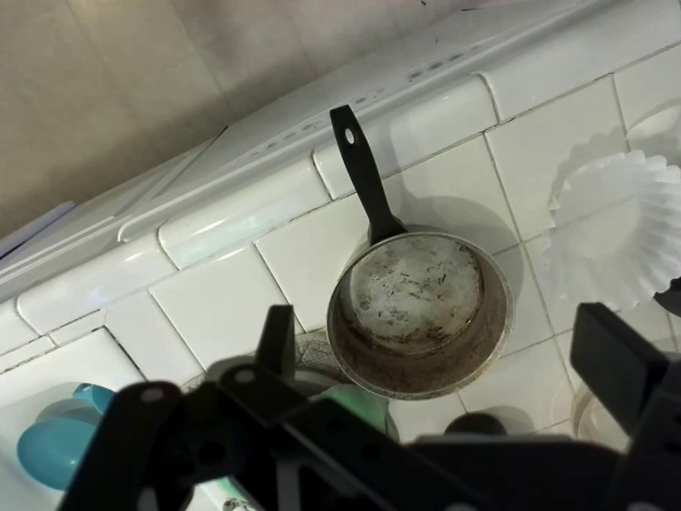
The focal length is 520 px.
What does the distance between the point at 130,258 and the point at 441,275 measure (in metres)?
0.284

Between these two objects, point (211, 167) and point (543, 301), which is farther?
point (211, 167)

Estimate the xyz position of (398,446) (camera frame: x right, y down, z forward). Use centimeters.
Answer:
(1.0, 3.2, 8.6)

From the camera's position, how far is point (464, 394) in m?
0.543

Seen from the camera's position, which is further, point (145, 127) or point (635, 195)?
point (145, 127)

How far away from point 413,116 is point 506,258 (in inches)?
6.26

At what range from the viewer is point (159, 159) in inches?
53.51

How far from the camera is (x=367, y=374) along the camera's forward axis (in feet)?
1.560

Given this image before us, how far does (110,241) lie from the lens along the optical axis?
51.6 cm

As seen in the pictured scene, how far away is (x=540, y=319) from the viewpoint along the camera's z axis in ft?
1.676

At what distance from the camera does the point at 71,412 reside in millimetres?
748

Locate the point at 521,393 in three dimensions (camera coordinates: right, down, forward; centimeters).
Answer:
(19.0, 14.5, 54.6)

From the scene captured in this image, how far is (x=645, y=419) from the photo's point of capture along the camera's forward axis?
92 millimetres

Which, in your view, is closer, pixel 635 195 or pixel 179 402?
pixel 179 402

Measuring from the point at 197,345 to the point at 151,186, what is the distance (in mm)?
430

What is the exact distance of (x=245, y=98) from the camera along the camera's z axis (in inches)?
51.74

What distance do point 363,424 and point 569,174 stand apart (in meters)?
0.418

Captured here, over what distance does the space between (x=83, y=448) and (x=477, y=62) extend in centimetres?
74.2

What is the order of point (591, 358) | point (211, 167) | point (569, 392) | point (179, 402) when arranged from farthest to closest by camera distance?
1. point (211, 167)
2. point (569, 392)
3. point (591, 358)
4. point (179, 402)

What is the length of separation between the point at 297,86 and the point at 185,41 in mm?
288

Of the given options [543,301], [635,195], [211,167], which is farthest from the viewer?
[211,167]

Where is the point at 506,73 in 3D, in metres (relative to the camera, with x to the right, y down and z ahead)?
(0.134, -0.147, 0.422)

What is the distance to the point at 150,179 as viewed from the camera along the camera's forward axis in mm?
1029
